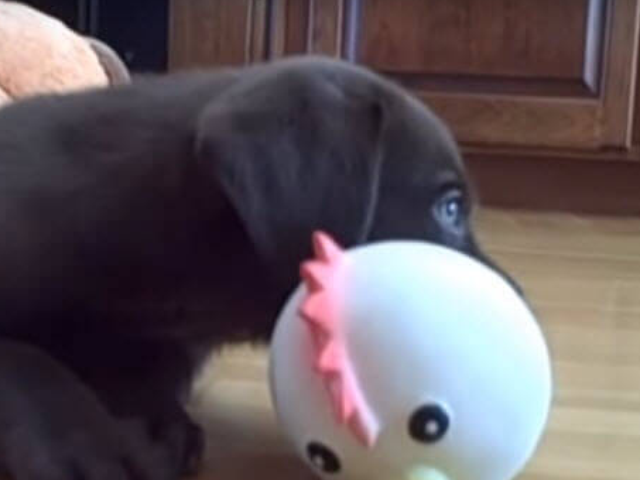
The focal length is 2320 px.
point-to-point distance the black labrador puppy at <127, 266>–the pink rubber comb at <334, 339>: 0.13m
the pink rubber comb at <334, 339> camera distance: 0.85m
